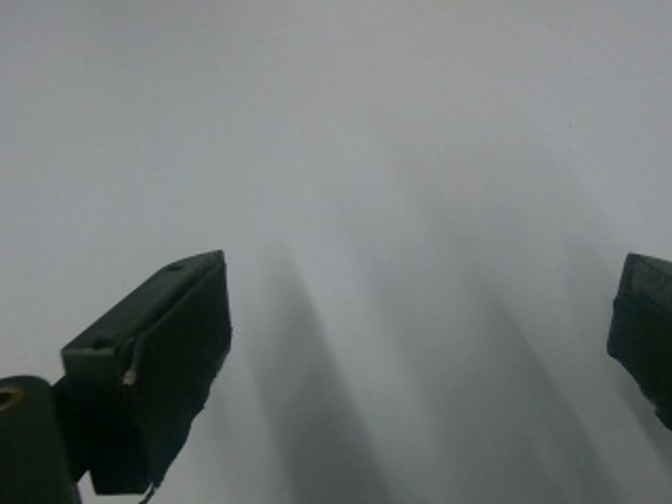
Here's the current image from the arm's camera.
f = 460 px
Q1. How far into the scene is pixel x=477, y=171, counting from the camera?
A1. ~14.5 cm

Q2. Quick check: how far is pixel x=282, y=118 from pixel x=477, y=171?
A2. ~7.1 cm

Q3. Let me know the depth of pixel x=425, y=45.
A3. ~17.5 cm

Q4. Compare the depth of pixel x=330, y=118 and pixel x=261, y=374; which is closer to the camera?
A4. Pixel x=261, y=374

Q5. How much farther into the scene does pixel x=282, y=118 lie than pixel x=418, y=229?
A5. ~2.7 cm

